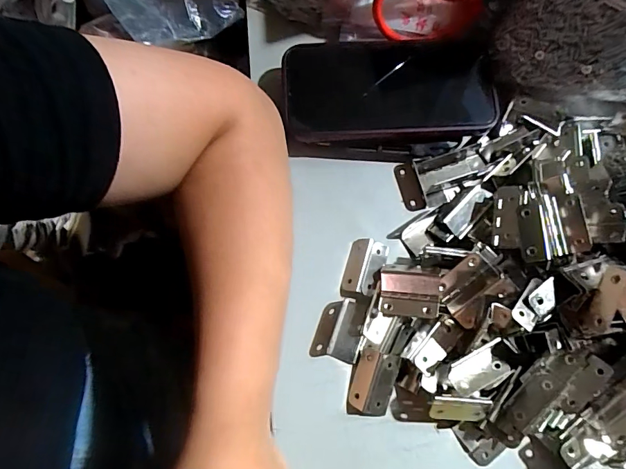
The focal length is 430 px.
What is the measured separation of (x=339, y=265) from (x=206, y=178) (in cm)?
11.7

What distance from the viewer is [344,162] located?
34.0 cm

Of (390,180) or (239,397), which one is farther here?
(390,180)

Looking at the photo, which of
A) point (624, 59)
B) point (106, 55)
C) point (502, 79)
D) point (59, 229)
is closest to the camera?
point (106, 55)

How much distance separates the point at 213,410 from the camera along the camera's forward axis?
0.804 ft

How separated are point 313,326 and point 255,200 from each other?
10.4cm

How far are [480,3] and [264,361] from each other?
1.053 feet

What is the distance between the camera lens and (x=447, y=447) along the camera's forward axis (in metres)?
0.289

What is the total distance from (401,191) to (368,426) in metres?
0.175

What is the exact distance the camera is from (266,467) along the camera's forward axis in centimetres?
24.7

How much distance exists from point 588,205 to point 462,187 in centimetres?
8.5

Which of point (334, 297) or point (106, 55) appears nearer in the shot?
point (106, 55)

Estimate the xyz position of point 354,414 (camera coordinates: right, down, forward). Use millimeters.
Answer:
(28, 124, 293)

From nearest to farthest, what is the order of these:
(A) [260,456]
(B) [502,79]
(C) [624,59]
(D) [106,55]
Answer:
(D) [106,55]
(A) [260,456]
(C) [624,59]
(B) [502,79]

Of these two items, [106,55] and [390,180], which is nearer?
[106,55]

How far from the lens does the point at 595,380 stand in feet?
0.897

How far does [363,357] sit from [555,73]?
10.05 inches

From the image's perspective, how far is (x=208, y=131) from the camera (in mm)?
257

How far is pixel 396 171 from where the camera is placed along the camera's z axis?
1.122 ft

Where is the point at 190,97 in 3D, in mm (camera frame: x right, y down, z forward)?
(-71, -80, 247)

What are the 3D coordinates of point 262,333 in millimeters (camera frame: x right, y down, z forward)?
(-31, 61, 264)

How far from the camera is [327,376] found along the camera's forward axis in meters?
0.300

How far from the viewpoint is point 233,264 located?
26.0 centimetres
